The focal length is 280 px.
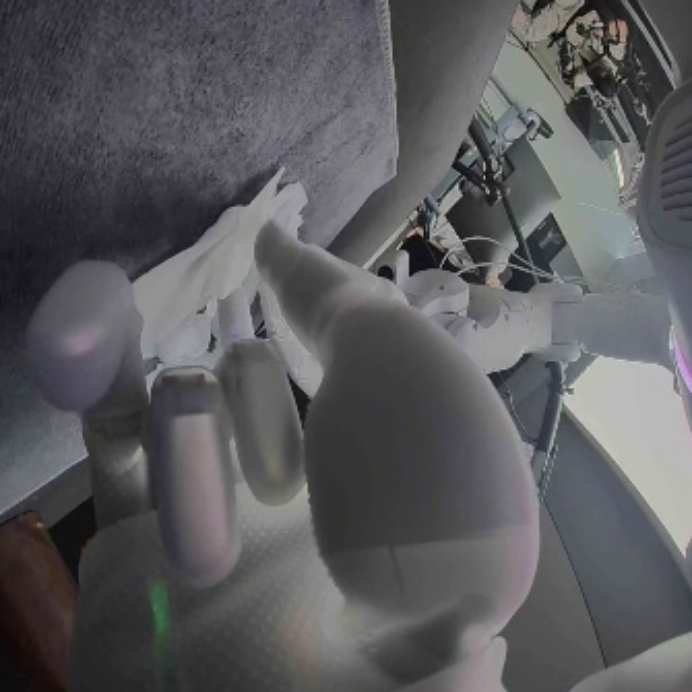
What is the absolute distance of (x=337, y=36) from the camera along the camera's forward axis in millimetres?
79

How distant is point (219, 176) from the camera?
9.3 cm

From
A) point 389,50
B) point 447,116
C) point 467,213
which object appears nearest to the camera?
point 389,50

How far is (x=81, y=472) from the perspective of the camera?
16.0cm

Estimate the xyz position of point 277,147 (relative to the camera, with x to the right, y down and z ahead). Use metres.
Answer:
(-0.028, -0.070, 0.108)

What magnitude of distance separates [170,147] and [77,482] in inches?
10.44

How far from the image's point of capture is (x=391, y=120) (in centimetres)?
16.8

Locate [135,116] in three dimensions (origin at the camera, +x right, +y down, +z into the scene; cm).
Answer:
(-5.2, -4.8, 4.8)

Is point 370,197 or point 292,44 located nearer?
point 292,44

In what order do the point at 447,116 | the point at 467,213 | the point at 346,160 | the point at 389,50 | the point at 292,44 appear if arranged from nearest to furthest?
the point at 292,44 < the point at 389,50 < the point at 346,160 < the point at 447,116 < the point at 467,213

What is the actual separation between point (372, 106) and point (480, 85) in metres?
0.213

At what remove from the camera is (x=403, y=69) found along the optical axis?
13.3 cm

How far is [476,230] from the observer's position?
1.159m

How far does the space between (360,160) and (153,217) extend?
148 mm

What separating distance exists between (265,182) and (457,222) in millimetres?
1268

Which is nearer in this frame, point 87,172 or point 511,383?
point 87,172

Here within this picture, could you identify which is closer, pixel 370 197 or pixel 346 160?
pixel 346 160

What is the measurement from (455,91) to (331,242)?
7.03 inches

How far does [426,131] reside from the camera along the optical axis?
0.799 ft

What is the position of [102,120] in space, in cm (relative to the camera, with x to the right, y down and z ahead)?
(-5.7, -4.4, 4.1)

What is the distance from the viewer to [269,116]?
90 mm

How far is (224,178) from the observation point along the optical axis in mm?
96

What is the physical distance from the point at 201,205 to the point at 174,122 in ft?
0.126
